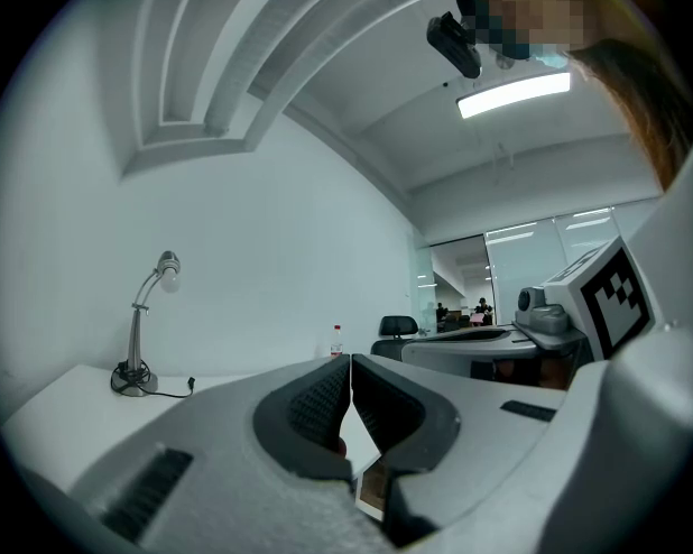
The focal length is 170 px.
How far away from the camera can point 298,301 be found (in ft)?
2.857

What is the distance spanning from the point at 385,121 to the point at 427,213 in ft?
5.162

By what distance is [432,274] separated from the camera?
2.475m

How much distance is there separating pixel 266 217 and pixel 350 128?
71.44 inches

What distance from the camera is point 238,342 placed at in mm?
624

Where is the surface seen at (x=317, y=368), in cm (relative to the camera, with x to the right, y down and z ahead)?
(-1.6, 5.1, 8.8)

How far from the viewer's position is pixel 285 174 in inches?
34.93

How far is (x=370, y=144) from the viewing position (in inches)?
78.06

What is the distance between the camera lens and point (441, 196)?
246.1 cm

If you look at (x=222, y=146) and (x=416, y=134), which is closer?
(x=222, y=146)

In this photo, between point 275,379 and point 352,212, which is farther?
point 352,212

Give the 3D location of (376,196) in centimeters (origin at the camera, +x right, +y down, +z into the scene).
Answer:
(30.8, -83.7, 164.5)

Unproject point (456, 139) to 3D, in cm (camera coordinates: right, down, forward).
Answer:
(153.5, -191.8, 169.9)

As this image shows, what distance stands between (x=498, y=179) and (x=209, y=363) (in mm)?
3722

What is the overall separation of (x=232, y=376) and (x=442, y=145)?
3194mm

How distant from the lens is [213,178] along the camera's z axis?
1.949ft

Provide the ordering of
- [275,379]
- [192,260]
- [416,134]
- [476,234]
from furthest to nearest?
[476,234] > [416,134] > [192,260] > [275,379]

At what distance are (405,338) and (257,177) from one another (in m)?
1.636

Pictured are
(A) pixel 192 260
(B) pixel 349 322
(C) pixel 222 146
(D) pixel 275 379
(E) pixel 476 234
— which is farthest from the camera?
(E) pixel 476 234

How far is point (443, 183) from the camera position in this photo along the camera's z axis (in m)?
2.438

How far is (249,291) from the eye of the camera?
692mm

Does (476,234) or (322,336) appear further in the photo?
(476,234)

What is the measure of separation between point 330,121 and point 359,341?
219.9 centimetres
